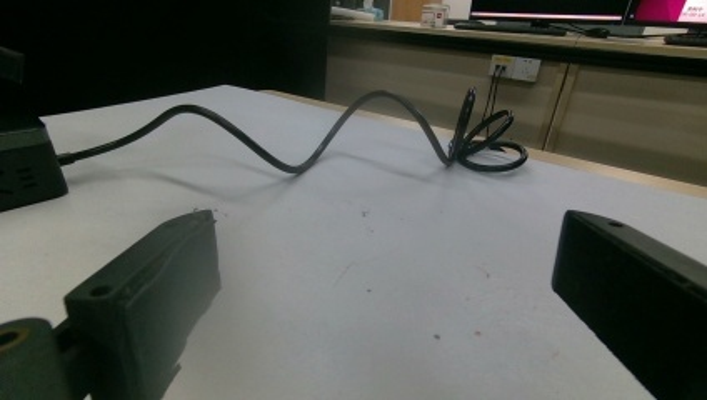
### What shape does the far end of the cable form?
It forms several rounded loops.

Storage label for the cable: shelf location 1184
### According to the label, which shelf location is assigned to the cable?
The cable is assigned to shelf location 1184.

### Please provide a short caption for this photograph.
Black cable on a pale tabletop

### How far is the coil at pixel [487, 140] from the surface at [442, 39]? Round it.
1.22 m.

### Which sits in front relative to the camera, the wall socket plate at pixel [511, 69] or the surface at [381, 104]?
The wall socket plate at pixel [511, 69].

### Camera-to-coil at pixel [487, 140] range? Round it.
0.41 m.

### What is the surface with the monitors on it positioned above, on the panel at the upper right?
It is above the electrical sockets.

